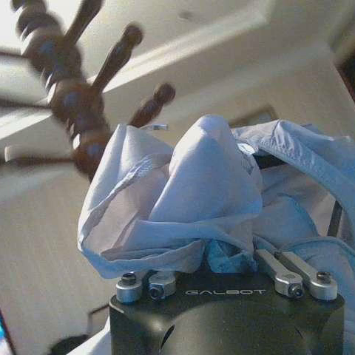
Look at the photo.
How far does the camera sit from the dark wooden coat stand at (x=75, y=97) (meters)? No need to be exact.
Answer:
The depth is 0.46 m.
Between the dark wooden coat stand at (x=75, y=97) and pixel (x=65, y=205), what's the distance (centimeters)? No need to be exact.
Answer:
Just about 324 cm.
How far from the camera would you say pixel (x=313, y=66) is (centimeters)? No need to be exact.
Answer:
Roughly 338 cm.
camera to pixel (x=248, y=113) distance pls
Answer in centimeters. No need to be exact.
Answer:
339 cm, roughly.
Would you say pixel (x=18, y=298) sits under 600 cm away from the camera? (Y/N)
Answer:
Y
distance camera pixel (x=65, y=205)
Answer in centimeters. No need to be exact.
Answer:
Somewhere near 346 cm.
